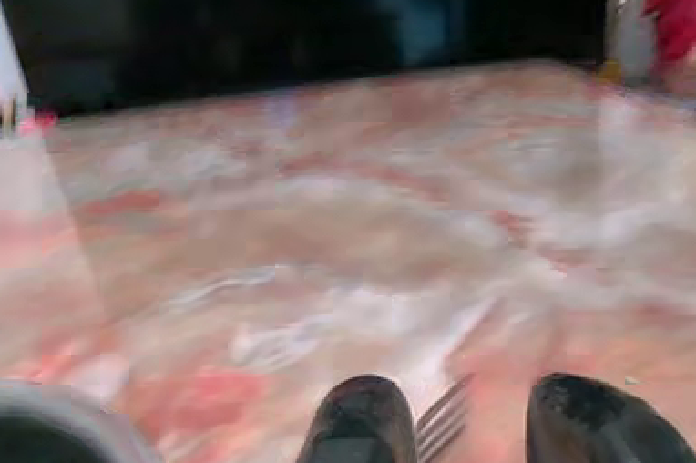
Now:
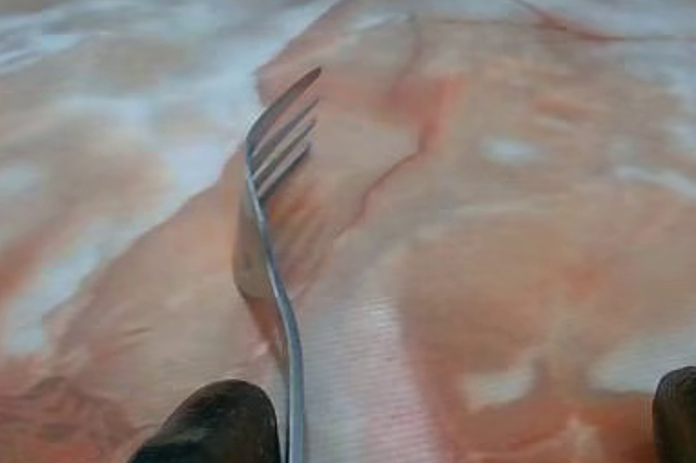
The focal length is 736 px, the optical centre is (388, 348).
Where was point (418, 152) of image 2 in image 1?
hidden
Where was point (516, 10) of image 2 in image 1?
[624, 299]
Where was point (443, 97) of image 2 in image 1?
[583, 371]
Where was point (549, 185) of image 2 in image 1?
hidden
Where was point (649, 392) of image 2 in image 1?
out of view
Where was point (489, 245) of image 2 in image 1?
out of view
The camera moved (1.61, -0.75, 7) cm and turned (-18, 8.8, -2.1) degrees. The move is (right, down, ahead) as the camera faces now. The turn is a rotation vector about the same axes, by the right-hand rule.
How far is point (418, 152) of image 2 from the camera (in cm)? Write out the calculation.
Match in image 1: hidden, so can't triangulate
Depth by eye ≈ 17.4 cm
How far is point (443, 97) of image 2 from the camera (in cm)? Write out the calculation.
Match in image 1: (583, 371)
Lens distortion: small
With the camera's turn undone = (583, 371) rotated by (18, -8.8, 2.1) degrees = (474, 142)
Shift in y = 142 - 97 = 45 px
Pixels from centre = 142 - 348 = -206 px
Depth = (focal length * move down - pixels from centre * move ahead) / shift = (736 * (-0.75) - (-206) * 7) / 45 = (-552 - (-1442)) / 45 = 890 / 45 = 19.8 cm
